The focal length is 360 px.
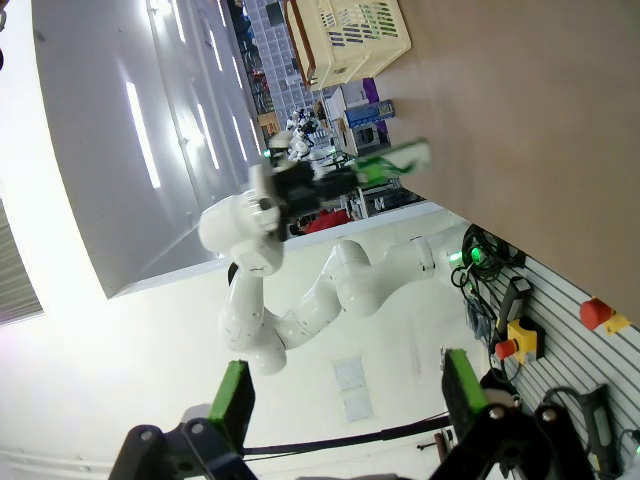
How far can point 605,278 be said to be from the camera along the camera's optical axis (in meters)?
0.283

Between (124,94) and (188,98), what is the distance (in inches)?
53.86

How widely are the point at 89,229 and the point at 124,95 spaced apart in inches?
51.53

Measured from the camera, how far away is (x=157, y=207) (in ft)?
9.507

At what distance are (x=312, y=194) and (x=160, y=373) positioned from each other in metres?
1.959

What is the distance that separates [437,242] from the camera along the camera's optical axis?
2.960ft

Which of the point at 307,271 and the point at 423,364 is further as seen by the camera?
the point at 423,364

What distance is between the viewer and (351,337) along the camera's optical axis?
1961 mm

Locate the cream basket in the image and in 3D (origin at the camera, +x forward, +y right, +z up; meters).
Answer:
(350, 35), at (0.601, 0.057, 0.403)

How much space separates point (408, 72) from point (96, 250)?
2.083 metres

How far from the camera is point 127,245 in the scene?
7.653 ft

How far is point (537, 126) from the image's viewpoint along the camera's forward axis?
340 millimetres

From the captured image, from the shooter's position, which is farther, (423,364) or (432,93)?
(423,364)

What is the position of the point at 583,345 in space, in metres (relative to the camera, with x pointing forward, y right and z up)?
(0.492, 0.457, -0.170)

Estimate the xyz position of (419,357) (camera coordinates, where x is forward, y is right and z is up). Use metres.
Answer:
(2.018, 0.586, -0.652)

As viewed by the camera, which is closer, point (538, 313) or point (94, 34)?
point (538, 313)

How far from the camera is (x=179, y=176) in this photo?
3.446 metres

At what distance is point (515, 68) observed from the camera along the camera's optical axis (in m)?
0.339
